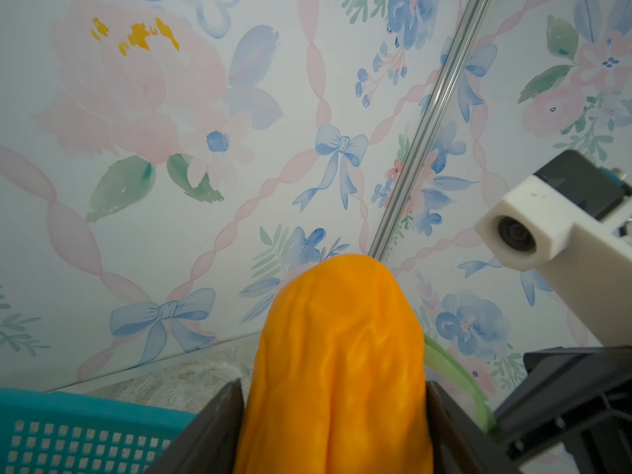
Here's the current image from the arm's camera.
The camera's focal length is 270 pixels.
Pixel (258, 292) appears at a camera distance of 0.539 m.
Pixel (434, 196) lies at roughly 0.648 m from the camera.
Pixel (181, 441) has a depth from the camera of 0.068 m.
